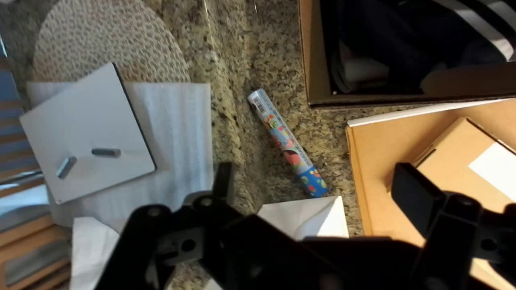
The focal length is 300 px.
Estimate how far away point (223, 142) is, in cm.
48.9
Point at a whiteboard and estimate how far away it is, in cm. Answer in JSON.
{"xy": [89, 133], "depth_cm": 57.3}
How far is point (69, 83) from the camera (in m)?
0.576
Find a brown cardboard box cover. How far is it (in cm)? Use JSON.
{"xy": [365, 169], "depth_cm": 52.5}
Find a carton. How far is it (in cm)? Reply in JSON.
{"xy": [459, 161], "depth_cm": 44.9}
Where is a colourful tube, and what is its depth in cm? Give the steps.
Location: (288, 142)
Edge pixels: (253, 92), (322, 196)
Apparent span = sqrt((322 - 253)^2 + (196 - 92)^2) = 125 px
Physical span ≈ 23.0 cm
Depth = focal length * physical span / apparent span = 300 * 23.0 / 125 = 55.2 cm
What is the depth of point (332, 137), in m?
0.535
